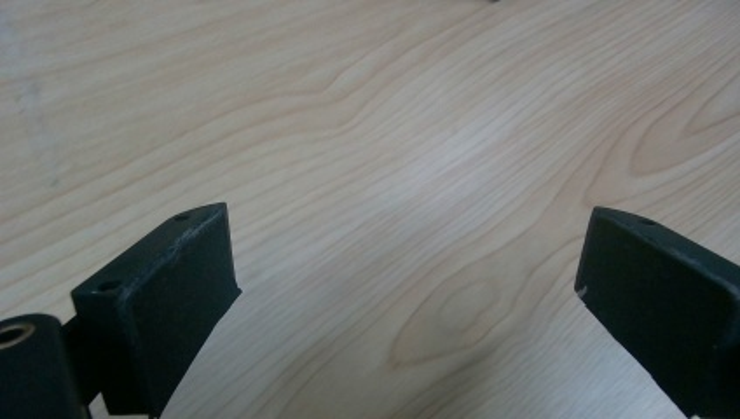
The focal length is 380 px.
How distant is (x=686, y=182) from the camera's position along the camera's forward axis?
6.08 inches

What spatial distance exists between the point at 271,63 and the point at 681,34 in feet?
0.726

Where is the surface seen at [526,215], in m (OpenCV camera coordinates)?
(0.061, 0.002, 0.147)

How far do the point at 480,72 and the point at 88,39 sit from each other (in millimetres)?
214

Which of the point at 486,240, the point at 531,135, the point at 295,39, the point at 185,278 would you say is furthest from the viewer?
the point at 295,39

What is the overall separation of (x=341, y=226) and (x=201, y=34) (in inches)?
5.81

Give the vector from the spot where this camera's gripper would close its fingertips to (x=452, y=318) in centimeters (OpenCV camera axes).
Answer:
(1.8, 2.9, 1.4)

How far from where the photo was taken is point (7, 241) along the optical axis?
0.144 metres

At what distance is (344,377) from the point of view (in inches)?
4.66

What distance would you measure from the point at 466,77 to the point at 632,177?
86mm

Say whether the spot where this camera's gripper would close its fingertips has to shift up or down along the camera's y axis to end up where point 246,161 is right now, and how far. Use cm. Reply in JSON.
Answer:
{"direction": "up", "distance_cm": 2.8}

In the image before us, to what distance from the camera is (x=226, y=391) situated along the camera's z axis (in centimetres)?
11.7

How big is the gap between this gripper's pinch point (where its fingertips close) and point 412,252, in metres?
0.028

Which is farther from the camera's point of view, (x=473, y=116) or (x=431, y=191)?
(x=473, y=116)

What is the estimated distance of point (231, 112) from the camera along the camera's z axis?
178 millimetres

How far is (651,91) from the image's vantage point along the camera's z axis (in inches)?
7.15

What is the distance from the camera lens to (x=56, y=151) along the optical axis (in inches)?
6.57

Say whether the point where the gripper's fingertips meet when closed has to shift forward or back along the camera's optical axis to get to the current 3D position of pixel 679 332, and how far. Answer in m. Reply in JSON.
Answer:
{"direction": "back", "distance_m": 0.045}

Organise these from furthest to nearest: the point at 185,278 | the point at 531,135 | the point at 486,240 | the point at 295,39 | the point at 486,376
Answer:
1. the point at 295,39
2. the point at 531,135
3. the point at 486,240
4. the point at 486,376
5. the point at 185,278

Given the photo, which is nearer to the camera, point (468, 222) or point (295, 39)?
point (468, 222)

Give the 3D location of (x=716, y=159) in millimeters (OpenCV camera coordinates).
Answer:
(148, -21, 160)

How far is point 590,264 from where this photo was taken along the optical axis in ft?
0.294

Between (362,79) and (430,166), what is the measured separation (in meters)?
0.062

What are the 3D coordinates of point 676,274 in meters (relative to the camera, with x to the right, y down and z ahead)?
(0.056, 0.012, 0.069)

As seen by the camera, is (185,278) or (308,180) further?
(308,180)

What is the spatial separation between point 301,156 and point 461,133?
0.235ft

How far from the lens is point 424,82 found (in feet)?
0.611
